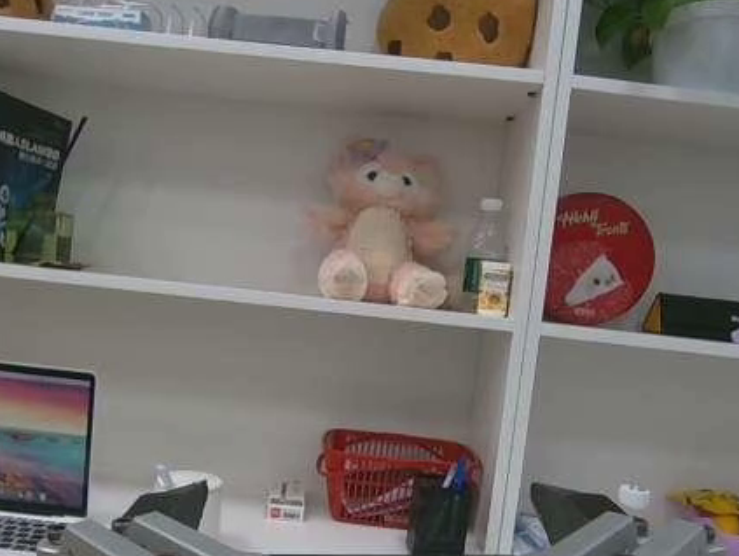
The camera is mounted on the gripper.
Q: How much extra distance from the camera does the surface at column 227, row 319 have compared with the surface at column 53, row 425 in cm?
A: From the camera, the surface at column 227, row 319 is more distant than the surface at column 53, row 425 by 31.6 cm.
Q: For the log: distance between the surface at column 603, row 30 and the surface at column 734, row 458 in cm?
A: The 3D distance between the surface at column 603, row 30 and the surface at column 734, row 458 comes to 77.0 cm.
Q: I wonder if the surface at column 495, row 83 is further away from the camera than the surface at column 734, row 458.
A: no
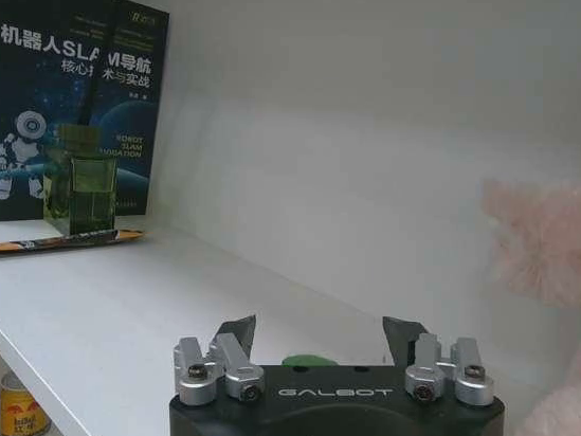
Q: How much extra distance from the camera does the surface at column 134, row 277 have compared with the surface at column 524, row 328 in cm?
A: From the camera, the surface at column 134, row 277 is more distant than the surface at column 524, row 328 by 8.5 cm.
Q: For the log: distance between the surface at column 133, row 341 and the surface at column 524, row 328 in cm?
A: The 3D distance between the surface at column 133, row 341 and the surface at column 524, row 328 comes to 26.7 cm.
Q: I wonder if the surface at column 560, row 266 is further away from the camera than the surface at column 538, row 82.
A: no
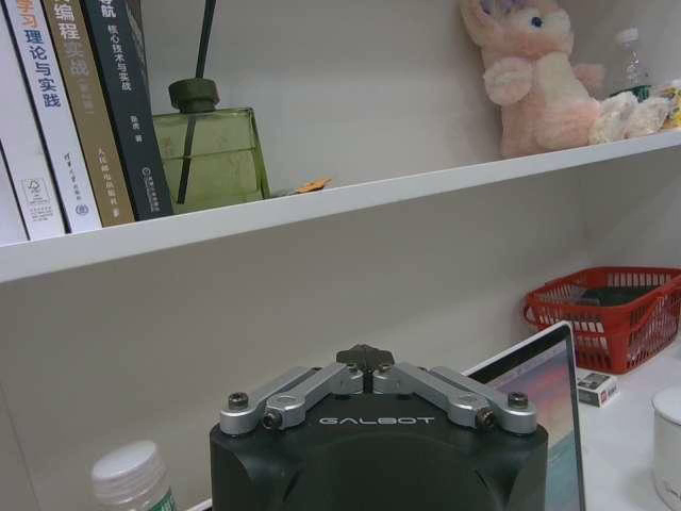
Q: How much extra distance from the camera does the surface at column 347, row 277 have compared with the surface at column 22, row 379 in cm?
A: From the camera, the surface at column 347, row 277 is more distant than the surface at column 22, row 379 by 17.4 cm.
Q: For the log: distance between the surface at column 72, row 51 and the surface at column 443, row 172 in cm?
A: The 3D distance between the surface at column 72, row 51 and the surface at column 443, row 172 comes to 27.0 cm.
Q: I wonder if the surface at column 443, row 172 is further away from the camera than the surface at column 276, row 359.
A: no
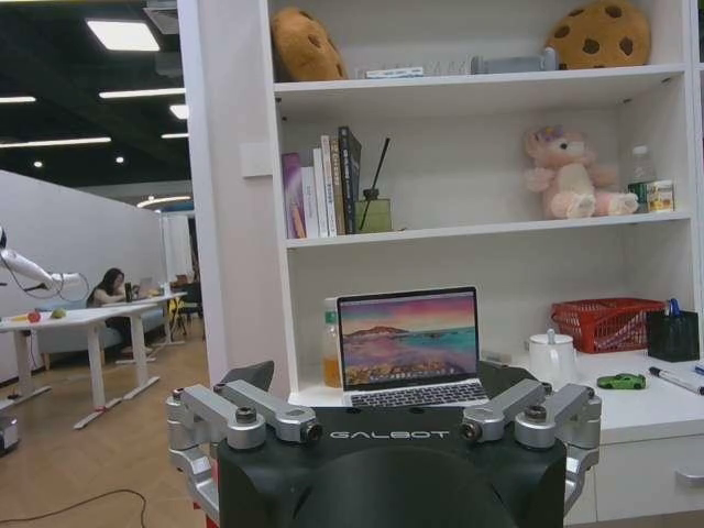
Q: For the log: distance between the surface at column 97, row 474 and the surface at column 201, row 363 in cm?
A: The 3D distance between the surface at column 97, row 474 and the surface at column 201, row 363 comes to 216.0 cm.
Q: I wonder if the surface at column 571, row 202 is further away from the camera than the surface at column 173, row 75.
A: no
